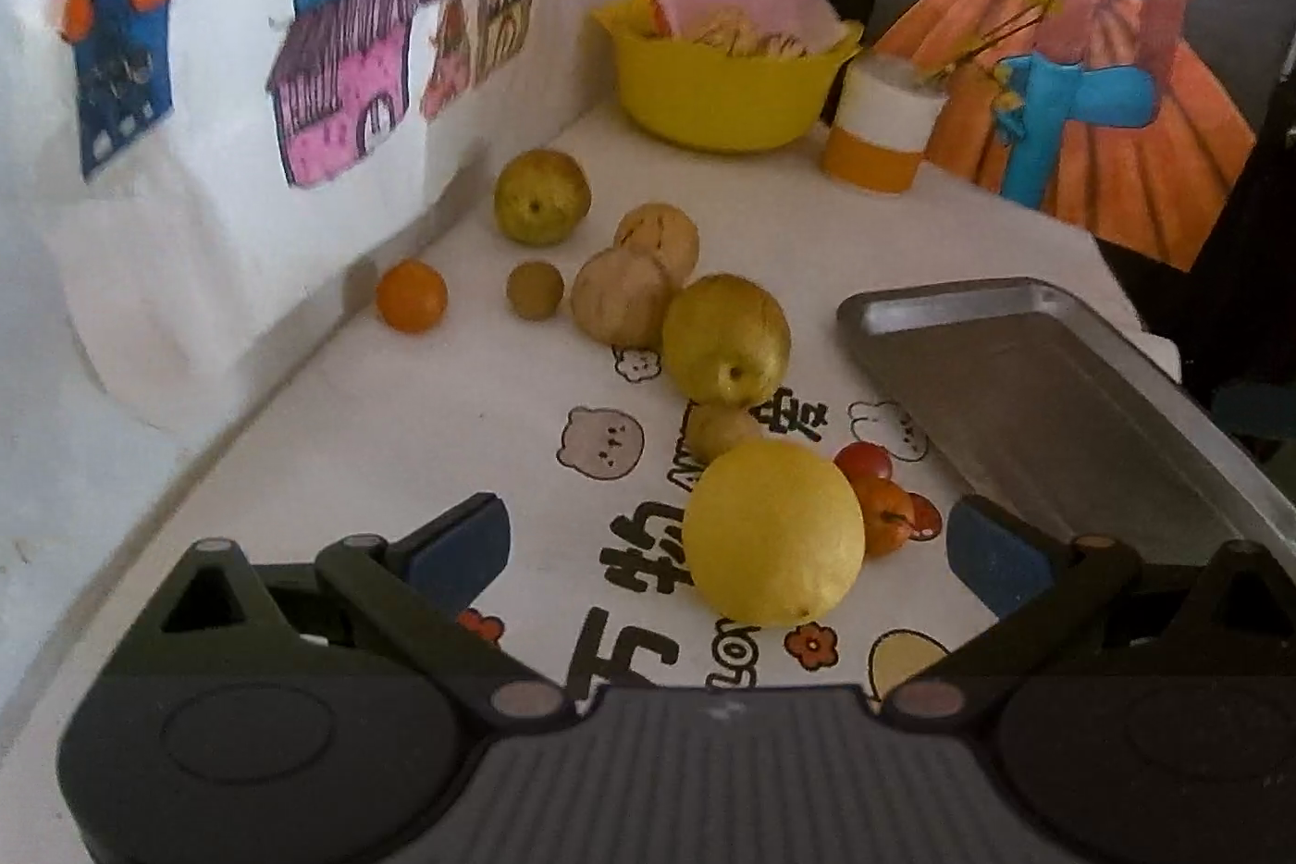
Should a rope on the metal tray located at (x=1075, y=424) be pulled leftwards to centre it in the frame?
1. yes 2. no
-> 1.
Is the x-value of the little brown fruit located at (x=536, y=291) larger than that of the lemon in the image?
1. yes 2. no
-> 2.
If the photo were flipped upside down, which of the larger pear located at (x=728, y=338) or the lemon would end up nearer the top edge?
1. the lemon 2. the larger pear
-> 1.
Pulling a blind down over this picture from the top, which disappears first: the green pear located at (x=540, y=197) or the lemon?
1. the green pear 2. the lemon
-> 1.
